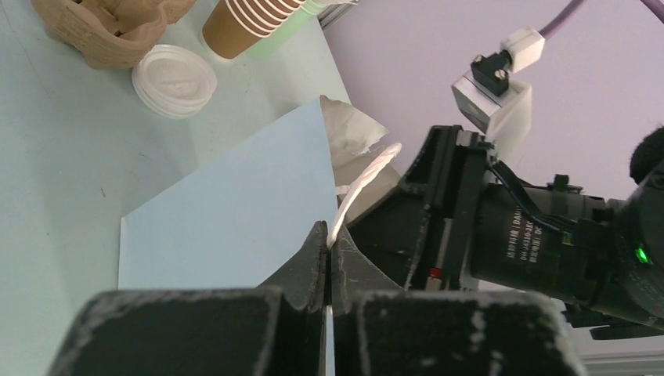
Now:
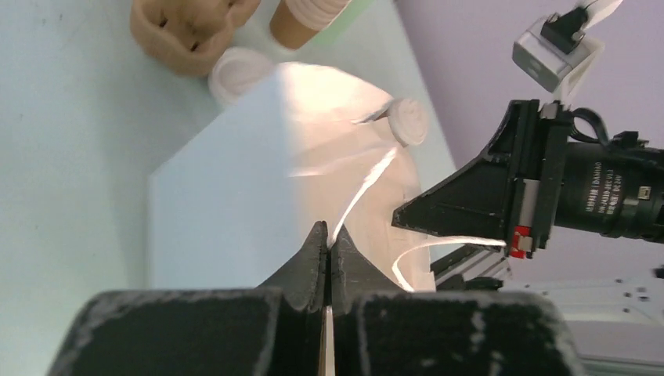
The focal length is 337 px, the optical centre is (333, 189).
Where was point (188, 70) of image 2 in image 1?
[109, 59]
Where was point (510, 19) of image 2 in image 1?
[429, 54]
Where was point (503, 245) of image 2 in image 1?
moved
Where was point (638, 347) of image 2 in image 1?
hidden
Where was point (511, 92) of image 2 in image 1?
[433, 118]
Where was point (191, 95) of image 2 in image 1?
[110, 92]
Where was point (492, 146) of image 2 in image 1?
moved
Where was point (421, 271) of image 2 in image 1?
hidden
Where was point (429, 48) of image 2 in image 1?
[356, 75]
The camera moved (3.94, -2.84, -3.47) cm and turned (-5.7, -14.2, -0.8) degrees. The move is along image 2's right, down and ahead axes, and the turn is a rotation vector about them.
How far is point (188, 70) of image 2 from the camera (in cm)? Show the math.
Same point in image 1: (109, 59)
Lens distortion: small
With the camera's turn undone = (109, 59) rotated by (5.7, 14.2, 0.8) degrees = (210, 35)
Disparity in y = 35 - 70 = -35 px
Pixels from centre = 35 - 189 = -154 px
Depth = (focal length × move down - pixels from centre × move ahead) / disparity = (337 × (-2.84) - (-154) × (-3.47)) / (-35) = (-957.08 - 534.38) / (-35) = -1491.46 / (-35) = 42.6 cm
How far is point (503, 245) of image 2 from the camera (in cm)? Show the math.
Same point in image 1: it moved, so can't triangulate
Depth ≈ 21.8 cm
